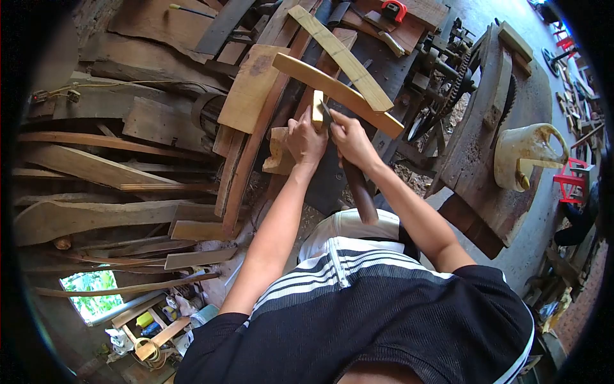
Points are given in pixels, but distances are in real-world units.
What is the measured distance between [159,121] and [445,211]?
4.616 feet

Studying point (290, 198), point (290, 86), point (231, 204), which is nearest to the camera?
point (290, 198)

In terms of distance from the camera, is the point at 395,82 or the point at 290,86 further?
the point at 290,86

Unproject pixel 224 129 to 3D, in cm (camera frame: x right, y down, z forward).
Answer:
(-27.2, -19.7, 53.7)

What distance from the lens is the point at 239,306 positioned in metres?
0.215

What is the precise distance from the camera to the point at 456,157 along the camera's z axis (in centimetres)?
36.9

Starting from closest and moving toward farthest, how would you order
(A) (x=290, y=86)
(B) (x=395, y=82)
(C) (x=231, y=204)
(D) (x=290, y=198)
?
(D) (x=290, y=198)
(B) (x=395, y=82)
(A) (x=290, y=86)
(C) (x=231, y=204)

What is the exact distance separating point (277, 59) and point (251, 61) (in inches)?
4.98

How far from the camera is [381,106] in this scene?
1.240 feet

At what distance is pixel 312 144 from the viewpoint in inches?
15.53

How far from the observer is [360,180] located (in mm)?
347

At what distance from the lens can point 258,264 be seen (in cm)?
28.9

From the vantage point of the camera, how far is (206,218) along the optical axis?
3.787 feet

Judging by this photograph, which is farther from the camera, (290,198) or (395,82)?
(395,82)

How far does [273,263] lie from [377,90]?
0.406m

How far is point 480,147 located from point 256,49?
685 mm

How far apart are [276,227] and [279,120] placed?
0.976 feet

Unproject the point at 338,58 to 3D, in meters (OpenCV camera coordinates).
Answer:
(0.062, -0.332, 0.396)

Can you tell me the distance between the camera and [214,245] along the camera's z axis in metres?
1.621

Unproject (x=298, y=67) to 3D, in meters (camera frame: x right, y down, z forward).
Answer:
(-0.038, -0.319, 0.424)

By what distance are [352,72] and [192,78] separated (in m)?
1.231

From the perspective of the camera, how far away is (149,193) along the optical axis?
89.6 cm

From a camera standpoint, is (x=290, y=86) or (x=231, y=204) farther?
(x=231, y=204)
